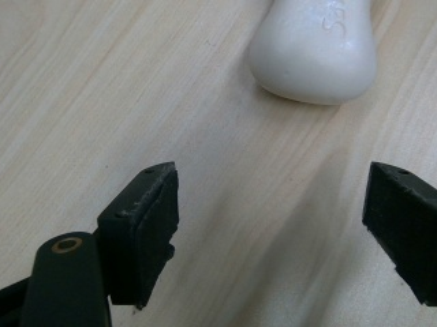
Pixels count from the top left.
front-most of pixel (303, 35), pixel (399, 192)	pixel (399, 192)
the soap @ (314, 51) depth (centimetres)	10.7
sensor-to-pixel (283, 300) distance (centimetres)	12.2
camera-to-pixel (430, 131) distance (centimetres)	12.6
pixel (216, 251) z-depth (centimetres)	13.0
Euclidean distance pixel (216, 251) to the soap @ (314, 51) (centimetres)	9.1
